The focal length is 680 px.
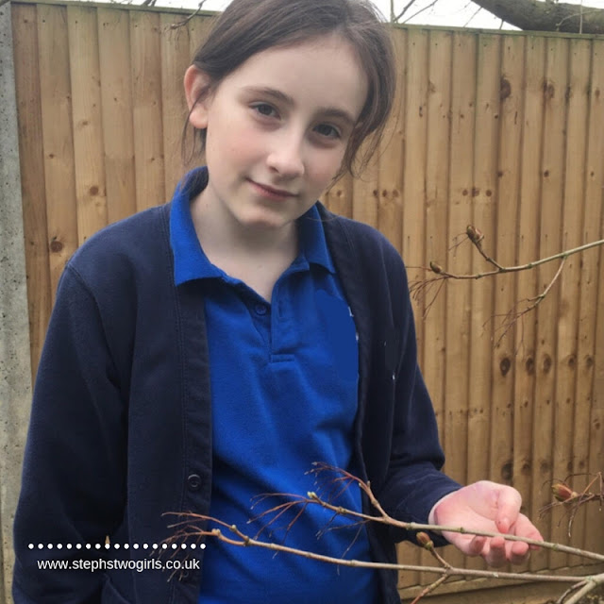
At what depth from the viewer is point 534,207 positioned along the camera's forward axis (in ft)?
10.8

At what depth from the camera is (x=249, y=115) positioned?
3.71ft

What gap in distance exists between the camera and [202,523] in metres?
1.14

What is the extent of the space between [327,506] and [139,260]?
0.57 meters

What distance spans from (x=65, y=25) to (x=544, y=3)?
2.45 meters

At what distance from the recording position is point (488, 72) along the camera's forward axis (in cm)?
312

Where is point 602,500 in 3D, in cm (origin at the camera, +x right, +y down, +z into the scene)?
(38, 25, 85)

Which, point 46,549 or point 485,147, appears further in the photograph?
point 485,147

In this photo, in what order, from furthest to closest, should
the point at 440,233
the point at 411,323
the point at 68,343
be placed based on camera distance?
the point at 440,233 > the point at 411,323 > the point at 68,343

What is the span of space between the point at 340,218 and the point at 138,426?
60 cm

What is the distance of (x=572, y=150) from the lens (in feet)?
10.9

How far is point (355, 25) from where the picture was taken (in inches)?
46.8

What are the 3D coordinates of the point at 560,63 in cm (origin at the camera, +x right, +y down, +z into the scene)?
(123, -113, 322)

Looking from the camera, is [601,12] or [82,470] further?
[601,12]

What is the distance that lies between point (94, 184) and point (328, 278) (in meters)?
1.70

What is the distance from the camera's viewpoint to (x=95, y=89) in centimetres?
267

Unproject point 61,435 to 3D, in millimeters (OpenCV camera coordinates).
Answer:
(-410, 228, 1156)

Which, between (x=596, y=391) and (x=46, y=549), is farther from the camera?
(x=596, y=391)

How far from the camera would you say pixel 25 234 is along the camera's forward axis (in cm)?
270

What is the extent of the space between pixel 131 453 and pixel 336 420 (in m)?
0.37

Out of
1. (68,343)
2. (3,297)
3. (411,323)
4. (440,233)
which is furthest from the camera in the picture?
(440,233)

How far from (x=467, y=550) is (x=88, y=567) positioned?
0.69 m

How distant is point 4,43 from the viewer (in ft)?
8.32
